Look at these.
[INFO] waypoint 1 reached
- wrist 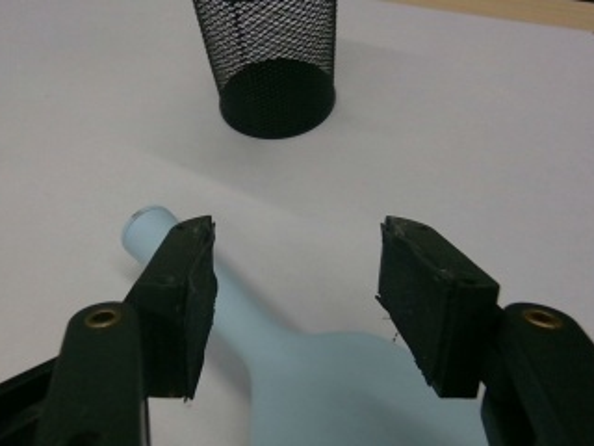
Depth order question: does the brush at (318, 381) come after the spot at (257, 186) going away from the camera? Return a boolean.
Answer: false
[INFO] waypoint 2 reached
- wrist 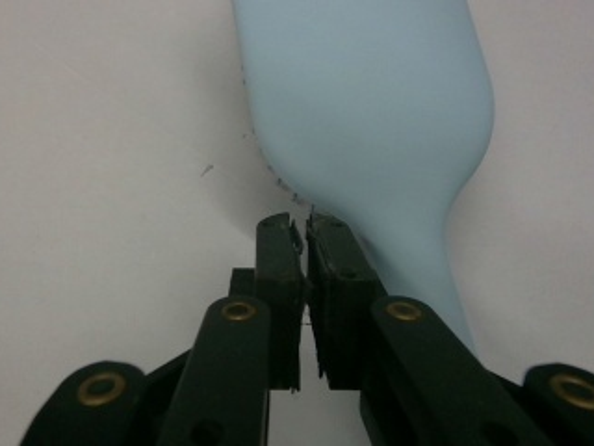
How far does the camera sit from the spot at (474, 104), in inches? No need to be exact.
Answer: about 4 in
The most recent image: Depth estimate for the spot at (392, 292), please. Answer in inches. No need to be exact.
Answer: about 4 in
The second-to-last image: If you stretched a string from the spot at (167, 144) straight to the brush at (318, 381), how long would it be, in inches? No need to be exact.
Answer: about 8 in
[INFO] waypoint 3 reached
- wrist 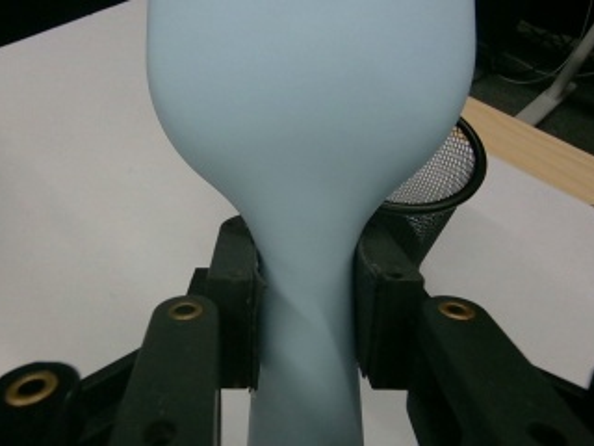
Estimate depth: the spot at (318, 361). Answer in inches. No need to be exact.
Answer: about 3 in
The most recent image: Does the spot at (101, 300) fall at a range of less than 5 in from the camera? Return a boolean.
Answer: false
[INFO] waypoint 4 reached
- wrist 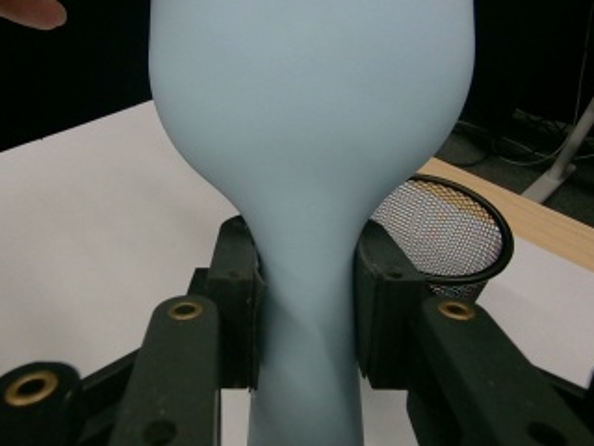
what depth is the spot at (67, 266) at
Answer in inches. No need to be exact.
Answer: about 12 in
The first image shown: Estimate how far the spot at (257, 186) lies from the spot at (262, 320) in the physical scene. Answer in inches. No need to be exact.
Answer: about 4 in
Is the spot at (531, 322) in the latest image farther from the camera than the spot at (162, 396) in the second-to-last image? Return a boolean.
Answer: true
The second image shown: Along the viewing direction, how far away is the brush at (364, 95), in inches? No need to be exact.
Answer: about 4 in
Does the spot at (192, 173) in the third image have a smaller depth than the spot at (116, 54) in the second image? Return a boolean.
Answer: false
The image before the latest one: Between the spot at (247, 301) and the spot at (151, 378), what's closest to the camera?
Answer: the spot at (151, 378)
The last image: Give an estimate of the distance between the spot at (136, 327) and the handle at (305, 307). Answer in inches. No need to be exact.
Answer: about 9 in
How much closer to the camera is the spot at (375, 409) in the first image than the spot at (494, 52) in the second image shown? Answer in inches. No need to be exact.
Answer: 1 in
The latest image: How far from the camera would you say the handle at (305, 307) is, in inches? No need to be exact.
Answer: about 3 in
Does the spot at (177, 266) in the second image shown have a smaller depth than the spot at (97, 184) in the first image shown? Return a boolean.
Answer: true
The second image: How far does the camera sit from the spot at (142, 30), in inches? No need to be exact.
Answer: about 6 in
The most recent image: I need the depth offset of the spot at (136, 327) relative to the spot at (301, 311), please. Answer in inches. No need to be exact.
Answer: about 8 in
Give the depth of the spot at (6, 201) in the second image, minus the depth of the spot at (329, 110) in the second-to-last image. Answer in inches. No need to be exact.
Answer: 3 in
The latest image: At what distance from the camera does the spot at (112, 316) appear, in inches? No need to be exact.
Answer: about 11 in
